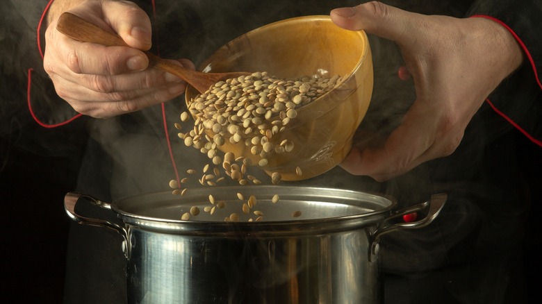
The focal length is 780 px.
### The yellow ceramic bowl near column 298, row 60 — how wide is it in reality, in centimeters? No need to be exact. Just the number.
13

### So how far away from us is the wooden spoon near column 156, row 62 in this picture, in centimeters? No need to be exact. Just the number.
64

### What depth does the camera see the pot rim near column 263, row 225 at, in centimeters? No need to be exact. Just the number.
50

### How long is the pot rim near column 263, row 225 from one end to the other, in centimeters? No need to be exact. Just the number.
19

